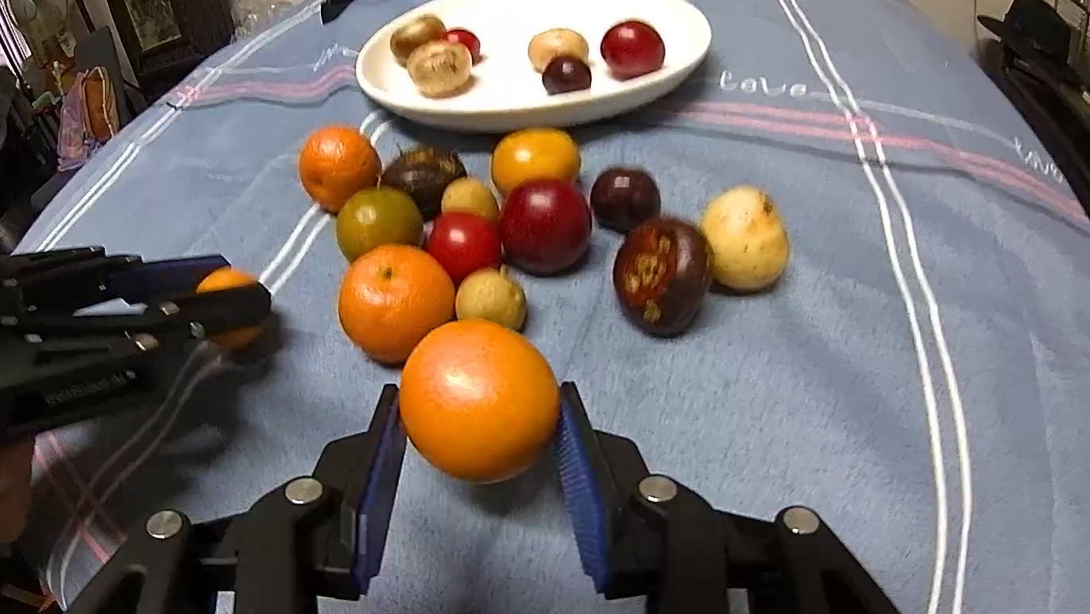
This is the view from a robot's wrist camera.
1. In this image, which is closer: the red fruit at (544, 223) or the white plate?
red fruit
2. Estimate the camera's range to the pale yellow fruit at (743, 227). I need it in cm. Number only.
16.0
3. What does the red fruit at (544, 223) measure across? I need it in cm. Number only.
3.7
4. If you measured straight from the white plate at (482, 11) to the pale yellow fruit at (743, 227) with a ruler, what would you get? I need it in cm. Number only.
33.8
